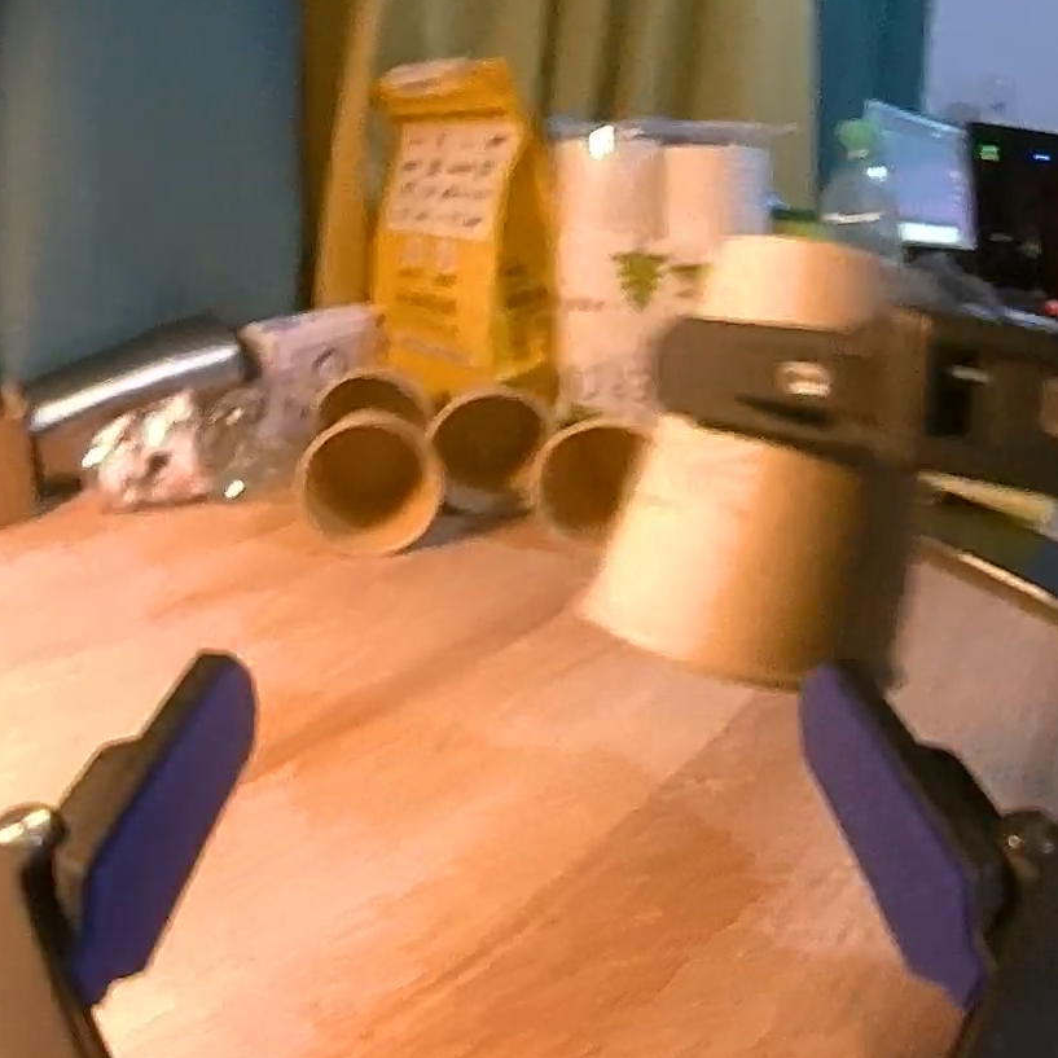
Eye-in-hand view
| grip width for the brown paper cup at pixel (372, 472) | 7.2 cm |
| d(the pale paper cup at pixel (487, 437), the brown paper cup at pixel (372, 472)) | 7.2 cm |
